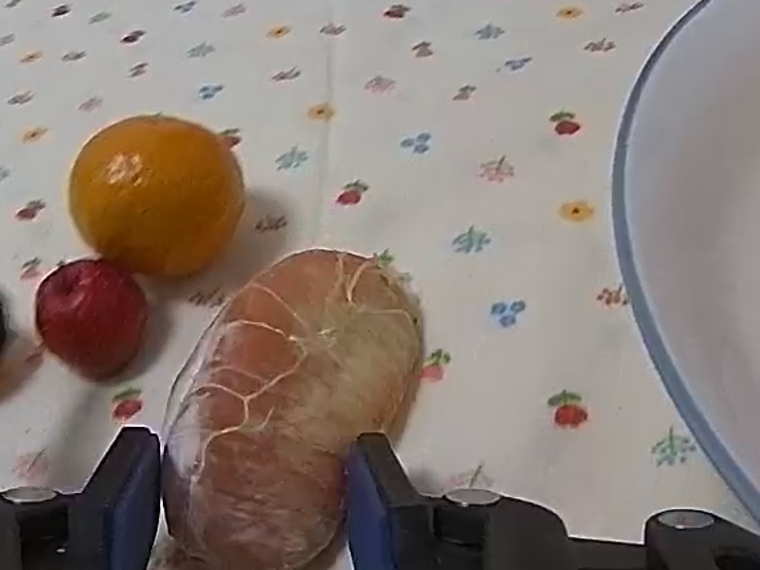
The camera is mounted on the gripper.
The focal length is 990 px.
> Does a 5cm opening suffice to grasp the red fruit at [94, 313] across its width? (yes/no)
Yes.
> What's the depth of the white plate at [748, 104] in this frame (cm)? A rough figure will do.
18cm.
